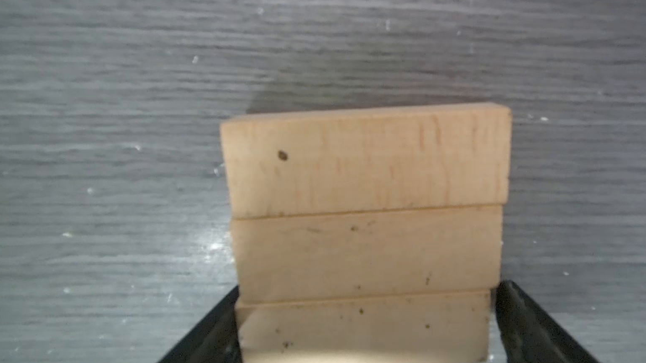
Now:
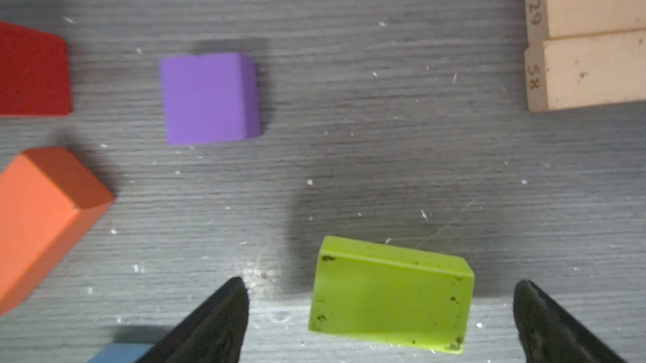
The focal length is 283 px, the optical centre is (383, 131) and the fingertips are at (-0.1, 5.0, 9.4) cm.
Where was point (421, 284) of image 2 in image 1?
out of view
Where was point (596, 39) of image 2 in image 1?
[303, 306]
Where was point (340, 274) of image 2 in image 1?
out of view
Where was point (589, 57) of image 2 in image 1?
[294, 326]
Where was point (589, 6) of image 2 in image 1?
[291, 270]
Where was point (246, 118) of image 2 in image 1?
out of view
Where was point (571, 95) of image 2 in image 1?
out of view
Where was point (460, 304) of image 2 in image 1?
out of view
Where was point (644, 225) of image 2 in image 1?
out of view
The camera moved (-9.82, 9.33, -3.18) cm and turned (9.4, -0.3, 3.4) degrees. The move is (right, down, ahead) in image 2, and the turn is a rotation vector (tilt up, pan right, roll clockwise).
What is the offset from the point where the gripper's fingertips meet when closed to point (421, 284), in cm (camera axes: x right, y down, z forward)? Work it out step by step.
Match in image 1: out of view, so can't triangulate
Depth by eye ~ 10.6 cm
Right of the camera ~ 1.4 cm
Down from the camera ~ 5.4 cm
Offset = (right, down, depth) - fingertips = (1.4, 5.4, 10.6) - (-0.1, 5.0, 9.4) = (1.5, 0.4, 1.2) cm
Would closing now pinch that exact spot? maybe
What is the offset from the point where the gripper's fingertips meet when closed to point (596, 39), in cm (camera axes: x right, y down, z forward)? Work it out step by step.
Match in image 1: (303, 306)
Lens distortion: small
Corrected for the turn = (303, 306) rotated by (-9.4, 0.3, -3.4) degrees = (308, 383)
Parallax in y = 383 - 39 = 344 px
Pixels from centre = 383 - 131 = 252 px
Depth = (focal length * move down - pixels from centre * move ahead) / parallax = (283 * 9.33 - 252 * (-3.18)) / 344 = (2640.39 - (-801.36)) / 344 = 3441.75 / 344 = 10.0 cm
Right of the camera ~ 7.6 cm
Down from the camera ~ -3.1 cm
Offset = (right, down, depth) - fingertips = (7.6, -3.1, 10.0) - (-0.1, 5.0, 9.4) = (7.7, -8.1, 0.6) cm
Would closing now pinch that exact spot? no
